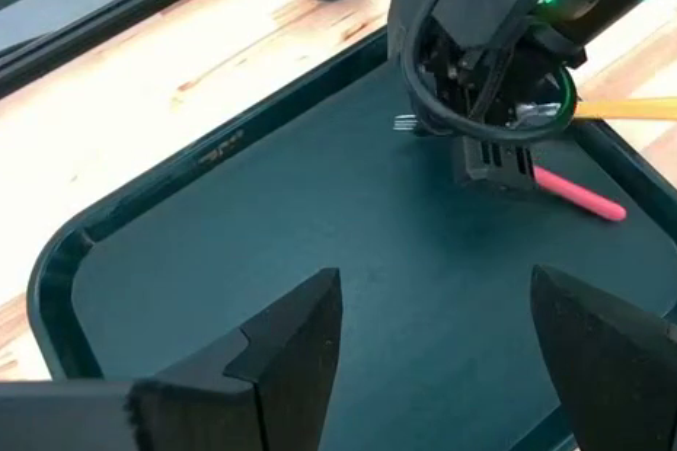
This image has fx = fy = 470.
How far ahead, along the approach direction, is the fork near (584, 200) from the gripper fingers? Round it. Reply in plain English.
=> About 26 cm.
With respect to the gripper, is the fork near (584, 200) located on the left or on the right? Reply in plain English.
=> For the fork near (584, 200), it's right.
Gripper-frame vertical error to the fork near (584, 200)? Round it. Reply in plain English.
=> Shift 7 cm down.
